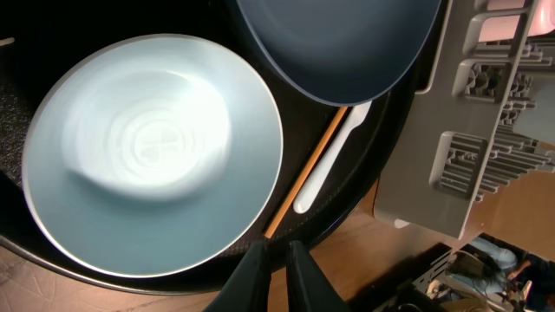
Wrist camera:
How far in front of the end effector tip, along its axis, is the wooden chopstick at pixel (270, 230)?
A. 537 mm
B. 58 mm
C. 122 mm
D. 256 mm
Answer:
C. 122 mm
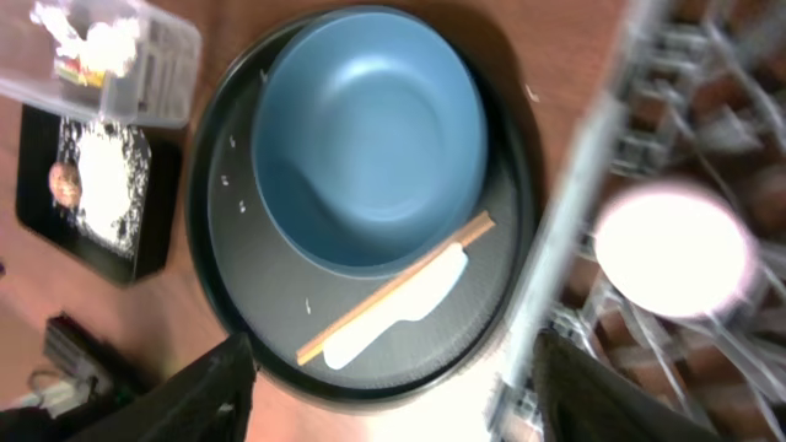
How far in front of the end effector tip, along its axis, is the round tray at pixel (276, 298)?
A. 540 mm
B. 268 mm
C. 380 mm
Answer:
B. 268 mm
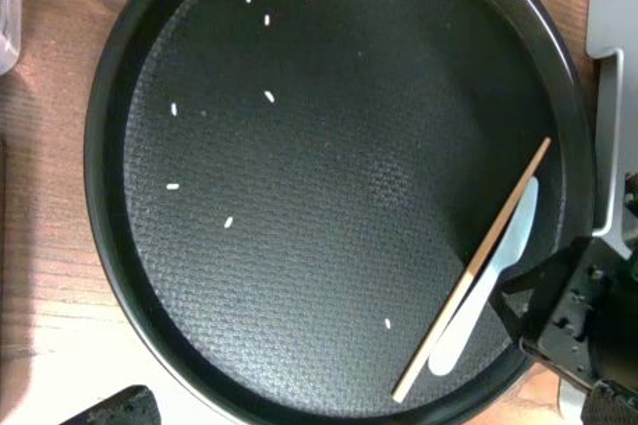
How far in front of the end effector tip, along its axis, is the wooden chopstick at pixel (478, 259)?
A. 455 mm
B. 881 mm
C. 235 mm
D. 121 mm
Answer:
C. 235 mm
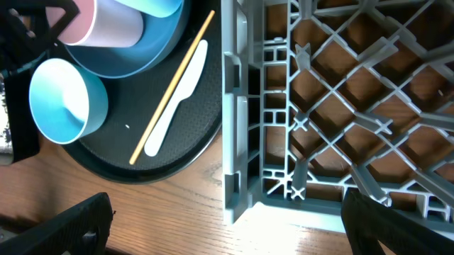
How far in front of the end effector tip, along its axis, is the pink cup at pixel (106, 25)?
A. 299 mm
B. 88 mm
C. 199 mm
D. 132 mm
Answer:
C. 199 mm
